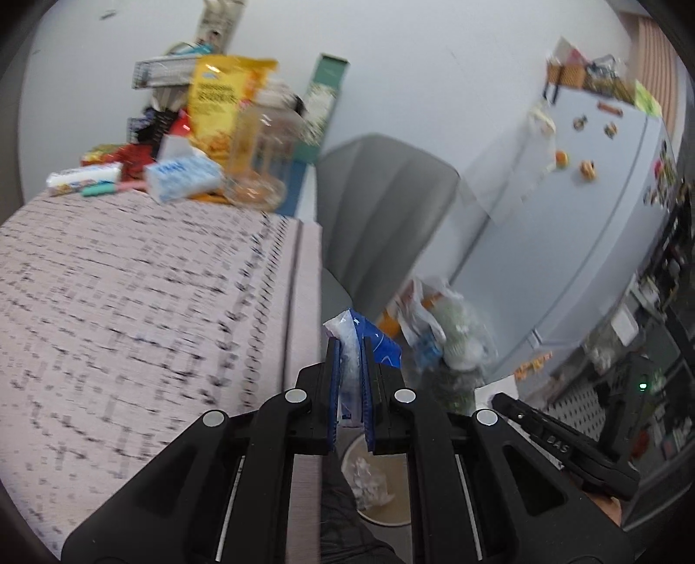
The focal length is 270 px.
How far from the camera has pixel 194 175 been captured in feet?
1.310

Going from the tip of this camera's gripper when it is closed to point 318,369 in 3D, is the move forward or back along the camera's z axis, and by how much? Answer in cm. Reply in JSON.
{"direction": "back", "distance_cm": 3.5}

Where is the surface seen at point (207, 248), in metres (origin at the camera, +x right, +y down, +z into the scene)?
(-0.188, -0.040, 0.327)

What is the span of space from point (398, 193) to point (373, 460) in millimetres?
755

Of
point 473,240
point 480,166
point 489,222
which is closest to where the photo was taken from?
point 480,166

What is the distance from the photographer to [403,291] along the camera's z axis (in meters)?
1.210

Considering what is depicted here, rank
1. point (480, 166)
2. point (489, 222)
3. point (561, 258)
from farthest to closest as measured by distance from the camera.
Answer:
point (489, 222) > point (480, 166) > point (561, 258)

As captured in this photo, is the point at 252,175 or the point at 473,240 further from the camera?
the point at 473,240

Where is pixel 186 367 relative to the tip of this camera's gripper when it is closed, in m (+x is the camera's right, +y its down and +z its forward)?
(-0.141, 0.044, 0.066)

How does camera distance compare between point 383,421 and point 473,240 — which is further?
point 473,240

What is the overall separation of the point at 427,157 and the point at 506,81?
0.549 metres

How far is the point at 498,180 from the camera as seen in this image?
871 mm

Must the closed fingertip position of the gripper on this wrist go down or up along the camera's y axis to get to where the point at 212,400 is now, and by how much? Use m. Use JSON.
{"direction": "down", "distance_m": 0.066}

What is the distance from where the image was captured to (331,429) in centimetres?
6.8

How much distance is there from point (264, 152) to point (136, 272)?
0.912 feet

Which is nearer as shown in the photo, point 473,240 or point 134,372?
point 134,372

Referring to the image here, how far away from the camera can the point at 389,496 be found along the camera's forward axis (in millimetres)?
560

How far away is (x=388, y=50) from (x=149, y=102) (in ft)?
2.778

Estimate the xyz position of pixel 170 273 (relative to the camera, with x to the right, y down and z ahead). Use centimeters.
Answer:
(-21.1, -0.6, 27.1)

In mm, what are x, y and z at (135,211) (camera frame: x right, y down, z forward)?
(-350, -111, 332)

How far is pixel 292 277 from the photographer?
13.34 inches

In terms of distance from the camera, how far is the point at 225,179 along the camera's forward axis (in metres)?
0.421

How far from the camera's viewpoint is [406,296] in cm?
111.0

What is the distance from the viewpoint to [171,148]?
350 millimetres

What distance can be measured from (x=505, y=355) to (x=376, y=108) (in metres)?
0.961

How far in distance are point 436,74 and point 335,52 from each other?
13.27 inches

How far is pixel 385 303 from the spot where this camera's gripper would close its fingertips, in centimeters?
53.0
